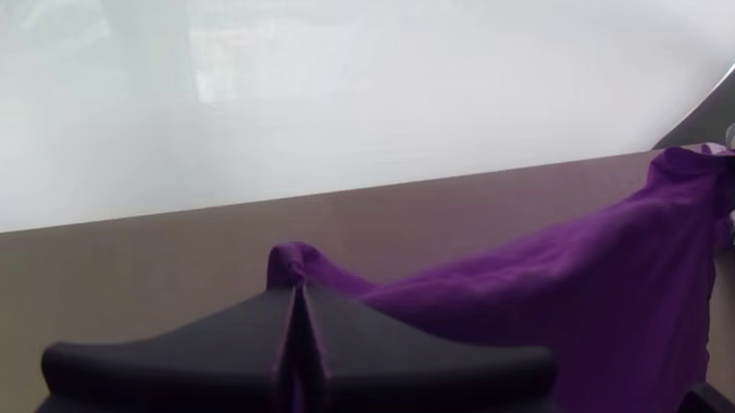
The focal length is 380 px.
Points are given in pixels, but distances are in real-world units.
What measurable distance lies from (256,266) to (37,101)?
0.33m

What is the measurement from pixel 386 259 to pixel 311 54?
0.25 metres

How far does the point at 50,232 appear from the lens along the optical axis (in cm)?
19.9

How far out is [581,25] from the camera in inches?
19.00

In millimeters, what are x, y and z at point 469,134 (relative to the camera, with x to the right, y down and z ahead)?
(142, -97, 498)

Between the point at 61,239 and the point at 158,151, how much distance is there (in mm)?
219

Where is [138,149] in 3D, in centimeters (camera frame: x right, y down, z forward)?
(-27.0, -6.8, 38.3)

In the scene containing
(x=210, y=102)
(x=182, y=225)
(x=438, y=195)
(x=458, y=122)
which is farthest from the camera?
(x=458, y=122)

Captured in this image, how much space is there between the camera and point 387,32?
39.8 centimetres

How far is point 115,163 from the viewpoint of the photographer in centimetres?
38.1

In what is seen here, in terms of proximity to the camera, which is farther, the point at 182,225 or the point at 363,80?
the point at 363,80

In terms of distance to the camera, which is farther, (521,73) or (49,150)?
(521,73)

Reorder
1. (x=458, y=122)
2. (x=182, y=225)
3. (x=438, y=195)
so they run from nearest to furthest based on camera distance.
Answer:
(x=182, y=225) < (x=438, y=195) < (x=458, y=122)

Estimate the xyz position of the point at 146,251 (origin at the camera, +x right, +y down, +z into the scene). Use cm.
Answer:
(-14.5, 3.2, 21.6)

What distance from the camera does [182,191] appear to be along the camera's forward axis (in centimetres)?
39.7

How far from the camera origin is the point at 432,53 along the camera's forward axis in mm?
436

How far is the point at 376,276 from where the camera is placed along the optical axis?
254 millimetres

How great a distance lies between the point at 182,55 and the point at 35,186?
277 millimetres

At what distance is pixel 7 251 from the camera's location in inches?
7.05

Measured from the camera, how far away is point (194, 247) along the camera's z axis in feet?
0.75

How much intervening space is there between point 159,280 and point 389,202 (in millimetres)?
173

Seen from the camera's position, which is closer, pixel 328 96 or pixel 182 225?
pixel 182 225

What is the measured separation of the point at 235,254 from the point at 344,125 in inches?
10.65
